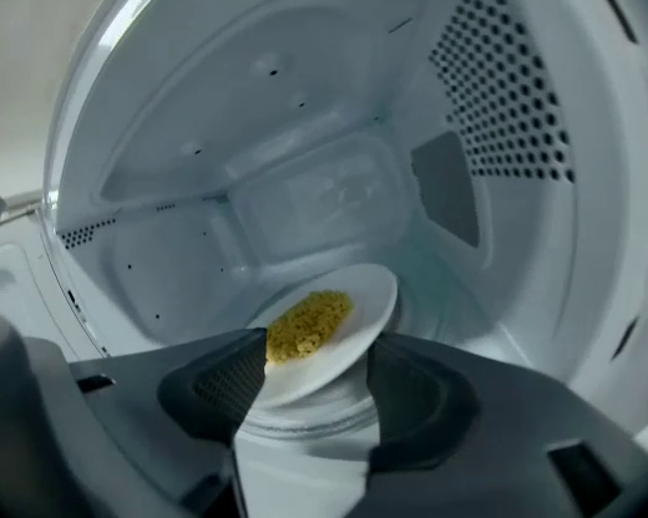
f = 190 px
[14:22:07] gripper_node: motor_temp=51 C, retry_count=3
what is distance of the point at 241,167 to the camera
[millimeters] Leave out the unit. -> 251
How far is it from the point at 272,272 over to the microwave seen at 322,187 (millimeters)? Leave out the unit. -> 181
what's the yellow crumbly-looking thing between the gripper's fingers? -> it looks like a block of some kind of food, maybe dry noodles.
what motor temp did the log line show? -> 51 c
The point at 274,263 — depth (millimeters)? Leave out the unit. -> 350
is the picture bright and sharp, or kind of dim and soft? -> a bit dim and soft
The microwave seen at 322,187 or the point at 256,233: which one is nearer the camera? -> microwave seen at 322,187
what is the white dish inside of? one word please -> microwave
